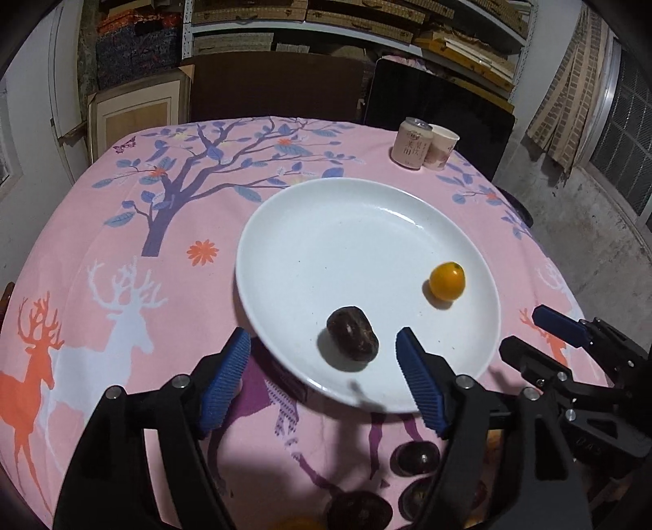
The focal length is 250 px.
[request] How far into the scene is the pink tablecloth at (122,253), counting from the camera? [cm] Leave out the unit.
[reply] 20.8
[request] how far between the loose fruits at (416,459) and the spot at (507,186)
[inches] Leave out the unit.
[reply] 72.0
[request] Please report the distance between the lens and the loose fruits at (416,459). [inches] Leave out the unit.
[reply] 4.9
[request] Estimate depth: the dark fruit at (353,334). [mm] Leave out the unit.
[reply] 165
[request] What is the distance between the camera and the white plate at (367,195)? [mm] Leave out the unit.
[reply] 296
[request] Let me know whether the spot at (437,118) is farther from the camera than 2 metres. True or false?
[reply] False.
